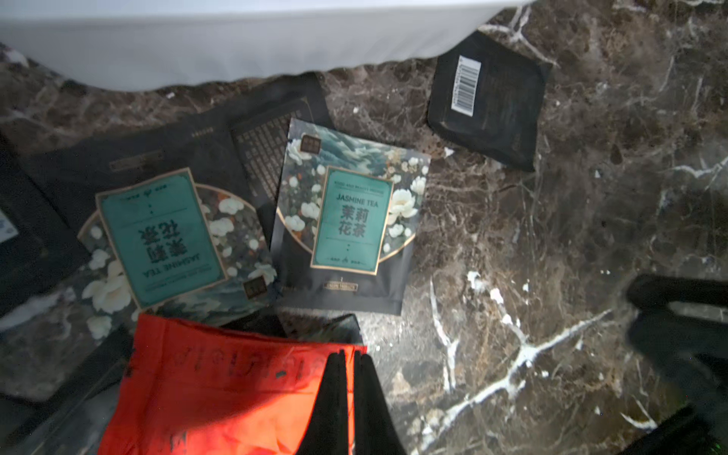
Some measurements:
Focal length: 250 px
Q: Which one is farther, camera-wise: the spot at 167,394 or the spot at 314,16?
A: The spot at 167,394, by depth.
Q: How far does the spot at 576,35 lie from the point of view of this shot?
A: Somewhere near 20.3cm.
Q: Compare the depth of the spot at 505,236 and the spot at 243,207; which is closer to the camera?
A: Should be the spot at 243,207.
